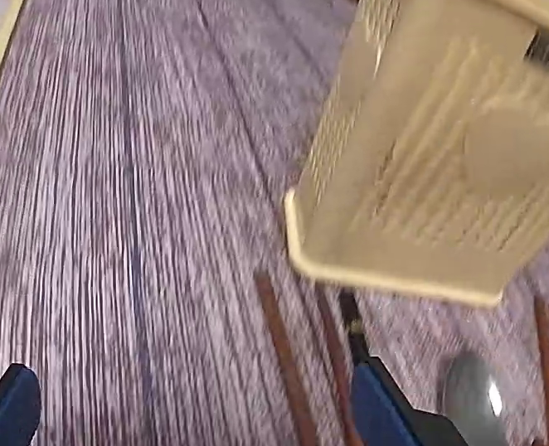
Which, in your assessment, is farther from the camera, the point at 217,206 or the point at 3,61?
the point at 3,61

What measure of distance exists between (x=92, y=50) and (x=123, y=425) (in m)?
0.276

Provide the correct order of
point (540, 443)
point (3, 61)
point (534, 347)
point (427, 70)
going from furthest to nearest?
point (3, 61)
point (534, 347)
point (540, 443)
point (427, 70)

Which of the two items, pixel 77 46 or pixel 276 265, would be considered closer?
pixel 276 265

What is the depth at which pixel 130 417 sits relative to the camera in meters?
0.170

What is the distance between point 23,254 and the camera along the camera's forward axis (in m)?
0.202

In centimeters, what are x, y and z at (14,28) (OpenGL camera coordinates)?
(-19.5, 15.3, -33.4)

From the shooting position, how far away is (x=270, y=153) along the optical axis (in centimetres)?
31.0

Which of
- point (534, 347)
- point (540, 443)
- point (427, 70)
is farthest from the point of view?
point (534, 347)

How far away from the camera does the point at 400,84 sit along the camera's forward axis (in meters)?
0.174

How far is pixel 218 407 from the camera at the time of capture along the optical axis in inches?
7.26

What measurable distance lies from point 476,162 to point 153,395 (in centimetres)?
15.8

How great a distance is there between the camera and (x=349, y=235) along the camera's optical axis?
23.2 cm

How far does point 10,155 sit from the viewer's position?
241 millimetres

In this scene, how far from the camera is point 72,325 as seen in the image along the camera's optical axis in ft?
0.616

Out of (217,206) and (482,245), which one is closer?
(482,245)

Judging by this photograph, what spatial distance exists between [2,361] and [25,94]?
18.4 cm

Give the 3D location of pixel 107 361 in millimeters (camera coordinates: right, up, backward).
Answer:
(-63, -54, -182)

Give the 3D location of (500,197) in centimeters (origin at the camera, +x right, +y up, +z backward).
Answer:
(10.3, 1.2, -21.5)

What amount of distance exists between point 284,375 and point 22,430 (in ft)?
0.419

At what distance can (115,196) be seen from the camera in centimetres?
24.5

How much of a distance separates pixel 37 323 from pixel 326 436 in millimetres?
123

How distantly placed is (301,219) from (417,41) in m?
0.119
